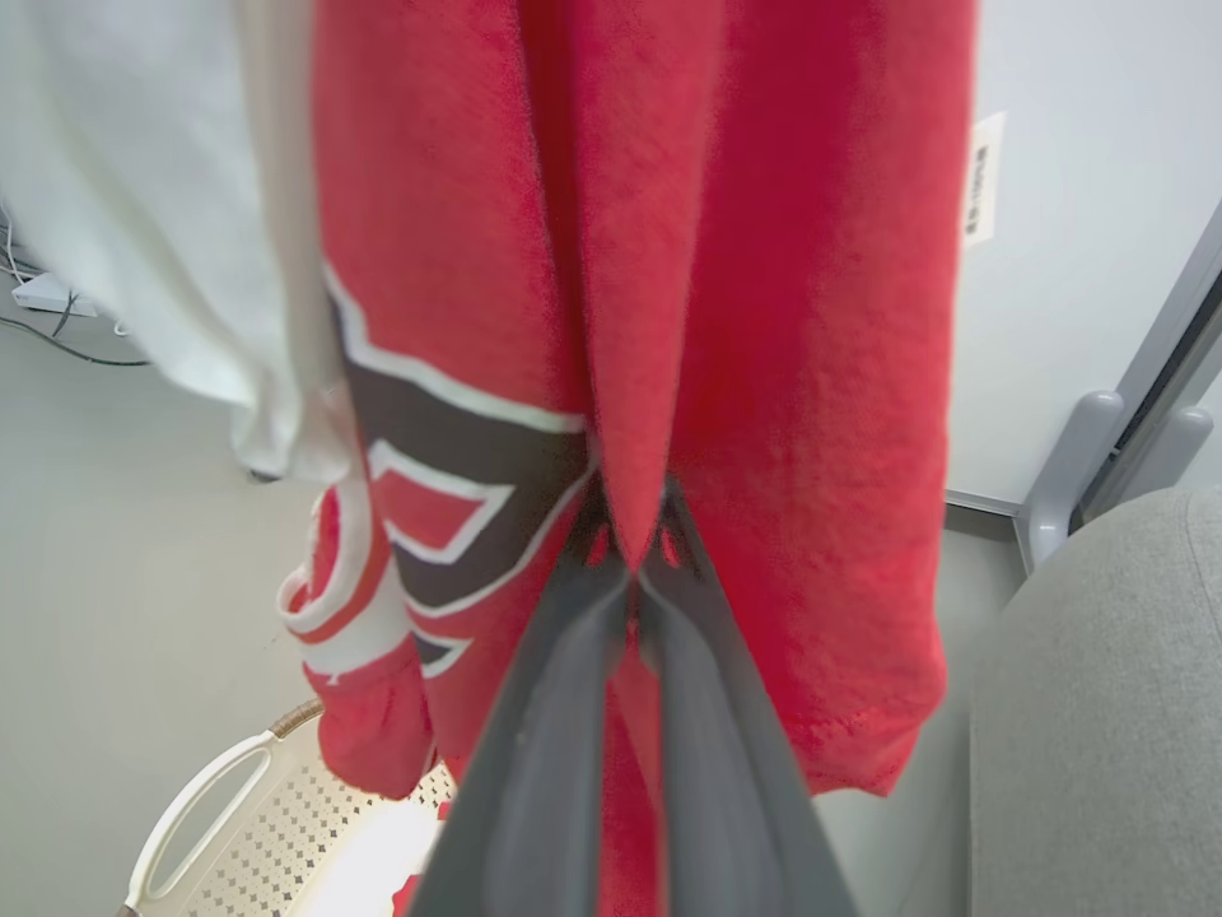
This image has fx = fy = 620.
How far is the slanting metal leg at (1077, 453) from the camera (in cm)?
64.6
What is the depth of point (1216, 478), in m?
0.603
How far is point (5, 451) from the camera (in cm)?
86.7
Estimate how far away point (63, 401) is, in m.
0.956
